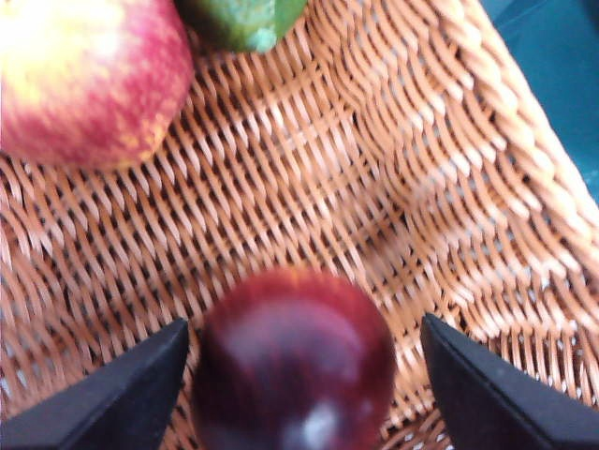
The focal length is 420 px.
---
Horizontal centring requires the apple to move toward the right.
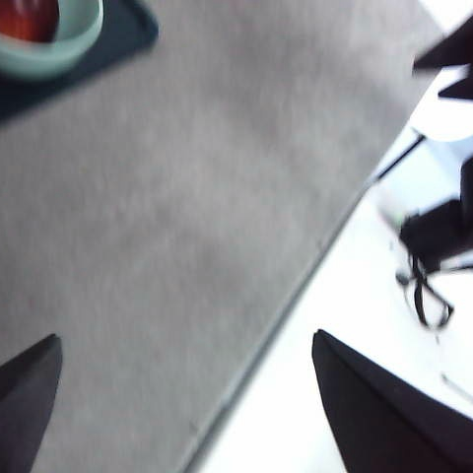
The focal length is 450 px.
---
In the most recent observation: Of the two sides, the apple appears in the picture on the left.
